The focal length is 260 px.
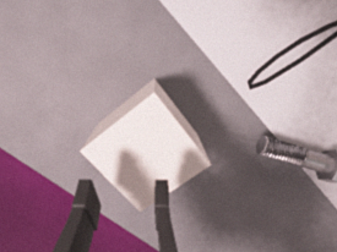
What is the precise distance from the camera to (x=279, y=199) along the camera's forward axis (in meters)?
0.240

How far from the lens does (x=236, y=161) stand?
0.225m

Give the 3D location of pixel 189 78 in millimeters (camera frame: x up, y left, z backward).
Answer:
(35, -16, -201)

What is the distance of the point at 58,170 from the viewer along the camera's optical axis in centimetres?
21.9

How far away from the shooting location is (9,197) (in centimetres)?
44.9

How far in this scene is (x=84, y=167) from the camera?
0.219 m

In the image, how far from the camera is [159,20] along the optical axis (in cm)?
18.7

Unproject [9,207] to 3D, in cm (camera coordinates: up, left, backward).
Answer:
(-14.5, 28.2, -43.4)

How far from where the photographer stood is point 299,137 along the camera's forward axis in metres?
0.220

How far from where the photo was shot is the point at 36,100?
0.199 meters

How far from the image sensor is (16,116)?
20.2cm
